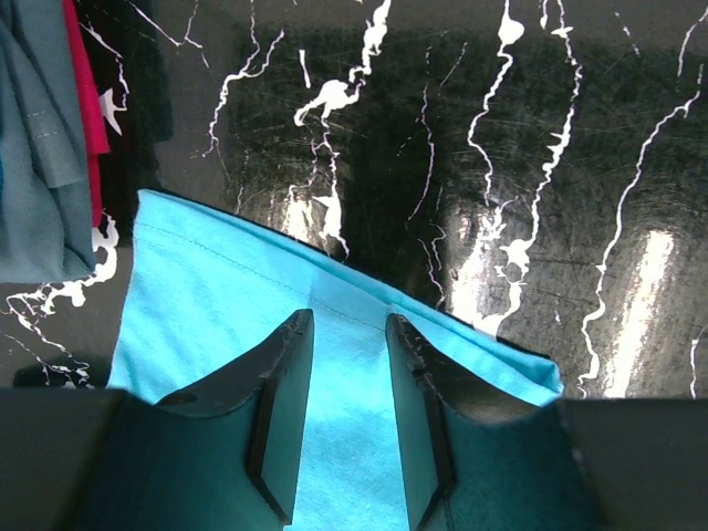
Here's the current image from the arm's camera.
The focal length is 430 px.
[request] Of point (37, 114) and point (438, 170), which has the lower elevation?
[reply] point (438, 170)
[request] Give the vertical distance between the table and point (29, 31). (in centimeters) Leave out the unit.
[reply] 2.5
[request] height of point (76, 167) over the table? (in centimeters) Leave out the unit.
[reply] 2.2
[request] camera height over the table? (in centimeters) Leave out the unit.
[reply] 14.7
